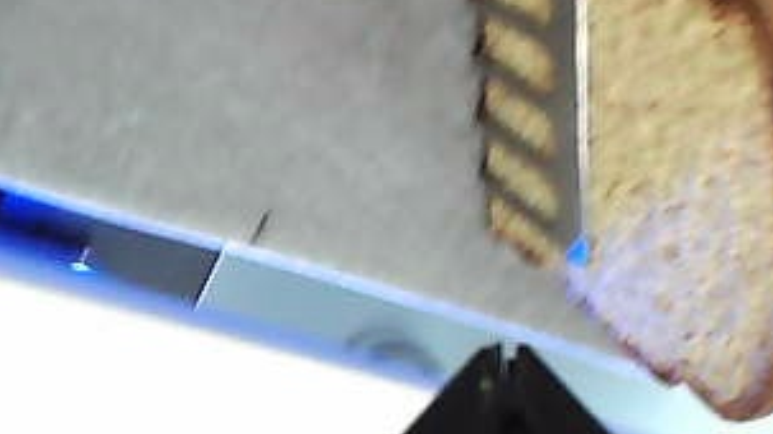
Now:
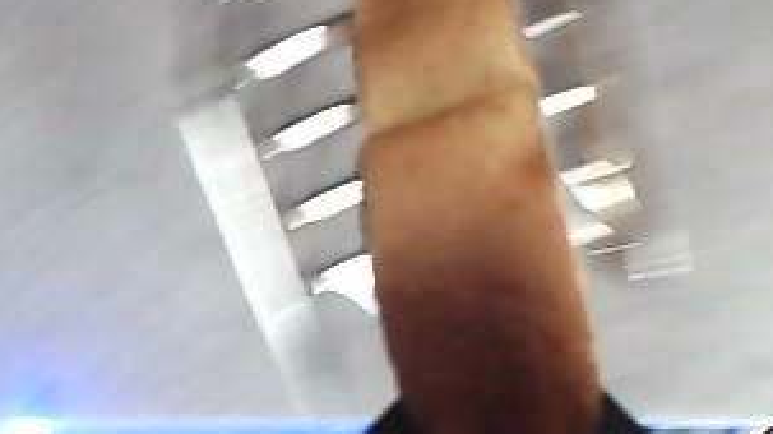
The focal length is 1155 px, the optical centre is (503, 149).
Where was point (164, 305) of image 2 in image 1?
[374, 163]
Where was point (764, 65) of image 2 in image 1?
hidden
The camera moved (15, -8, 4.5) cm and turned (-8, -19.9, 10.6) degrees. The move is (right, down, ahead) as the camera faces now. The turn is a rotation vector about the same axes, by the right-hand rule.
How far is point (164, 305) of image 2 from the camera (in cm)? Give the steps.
Match in image 1: (374, 163)
Lens distortion: small
With the camera's turn undone = (374, 163) rotated by (8, 19.9, -10.6) degrees = (769, -15)
Parallax in x = 769 − 164 = 605 px
Pixels from centre = 769 − 503 = 266 px
Depth = (focal length × move right − pixels from centre × move ahead) ÷ parallax = (1155 × 15 − 266 × 4.5) ÷ 605 = (17325 − 1197) ÷ 605 = 16128 ÷ 605 = 26.7 cm
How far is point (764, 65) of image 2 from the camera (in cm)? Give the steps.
Match in image 1: hidden, so can't triangulate
Depth ≈ 30.8 cm
